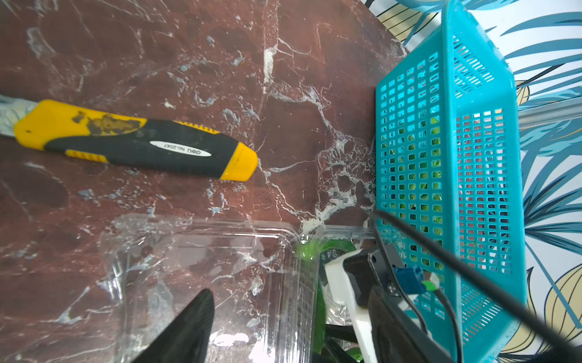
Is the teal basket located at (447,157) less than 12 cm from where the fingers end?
no

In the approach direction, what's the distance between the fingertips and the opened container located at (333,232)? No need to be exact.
13 cm

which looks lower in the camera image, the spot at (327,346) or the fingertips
the spot at (327,346)

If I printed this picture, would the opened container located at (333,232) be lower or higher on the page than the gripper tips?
higher

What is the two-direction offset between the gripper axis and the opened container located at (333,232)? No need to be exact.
right by 5 cm; down by 7 cm

